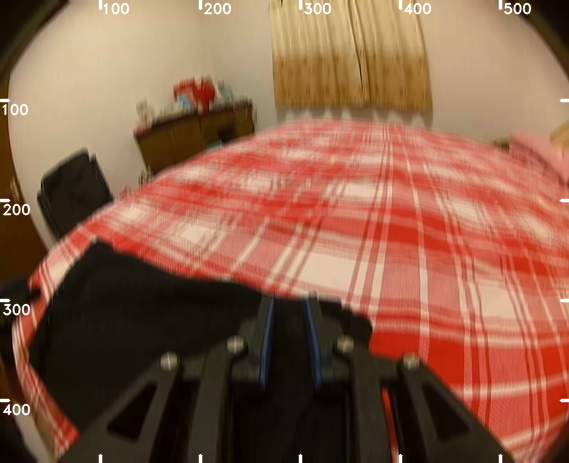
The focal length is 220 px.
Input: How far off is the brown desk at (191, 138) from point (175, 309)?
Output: around 69.4 inches
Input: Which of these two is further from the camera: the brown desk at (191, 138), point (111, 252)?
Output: the brown desk at (191, 138)
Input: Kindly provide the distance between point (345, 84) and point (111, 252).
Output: around 80.7 inches
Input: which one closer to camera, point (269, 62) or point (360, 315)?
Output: point (360, 315)
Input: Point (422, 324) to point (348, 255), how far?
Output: around 3.5 inches
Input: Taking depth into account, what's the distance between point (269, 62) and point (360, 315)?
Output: around 96.3 inches
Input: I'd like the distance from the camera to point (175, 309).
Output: around 5.2 inches
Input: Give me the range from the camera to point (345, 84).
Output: around 58.4 inches
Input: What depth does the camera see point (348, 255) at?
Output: around 7.3 inches
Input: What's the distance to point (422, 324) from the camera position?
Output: around 4.6 inches
